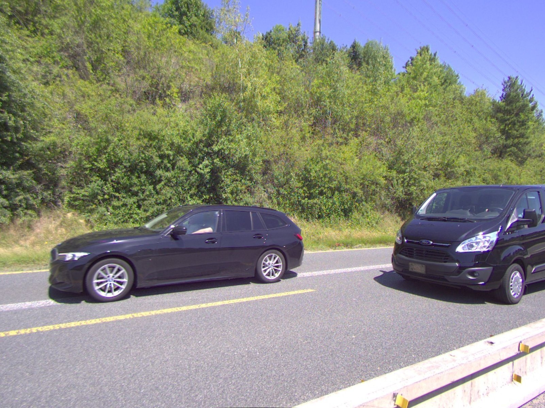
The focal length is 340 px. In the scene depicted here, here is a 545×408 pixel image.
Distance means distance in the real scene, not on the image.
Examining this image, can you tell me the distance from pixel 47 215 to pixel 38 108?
3467 mm

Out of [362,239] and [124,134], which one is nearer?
[124,134]

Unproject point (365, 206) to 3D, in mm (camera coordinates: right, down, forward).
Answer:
(4907, 136, 17944)

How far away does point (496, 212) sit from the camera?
733cm

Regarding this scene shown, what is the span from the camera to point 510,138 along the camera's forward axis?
3523 cm

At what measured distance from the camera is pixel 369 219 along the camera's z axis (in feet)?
57.0

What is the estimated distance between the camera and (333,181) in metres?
16.4

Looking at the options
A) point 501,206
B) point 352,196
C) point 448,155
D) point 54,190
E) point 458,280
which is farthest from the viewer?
point 448,155

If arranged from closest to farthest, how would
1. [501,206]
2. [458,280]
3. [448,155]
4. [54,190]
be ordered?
[458,280]
[501,206]
[54,190]
[448,155]

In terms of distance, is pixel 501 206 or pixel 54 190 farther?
pixel 54 190

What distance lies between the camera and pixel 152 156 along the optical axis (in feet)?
38.1

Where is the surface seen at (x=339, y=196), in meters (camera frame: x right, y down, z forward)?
(3.27, -0.36, 16.71)

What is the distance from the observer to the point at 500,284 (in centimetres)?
673

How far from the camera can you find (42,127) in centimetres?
1181

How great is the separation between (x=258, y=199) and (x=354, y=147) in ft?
28.8

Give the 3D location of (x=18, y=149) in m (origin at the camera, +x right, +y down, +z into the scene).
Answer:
(-7.66, -1.58, 9.82)

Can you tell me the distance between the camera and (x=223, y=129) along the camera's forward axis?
525 inches

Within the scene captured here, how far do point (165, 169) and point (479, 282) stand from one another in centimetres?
1033

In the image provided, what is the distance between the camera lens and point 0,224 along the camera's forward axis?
30.3 ft

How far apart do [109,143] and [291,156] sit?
7.82 meters

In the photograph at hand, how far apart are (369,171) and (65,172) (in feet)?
51.2

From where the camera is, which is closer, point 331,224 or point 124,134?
point 124,134

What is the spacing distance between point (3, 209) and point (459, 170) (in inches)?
951
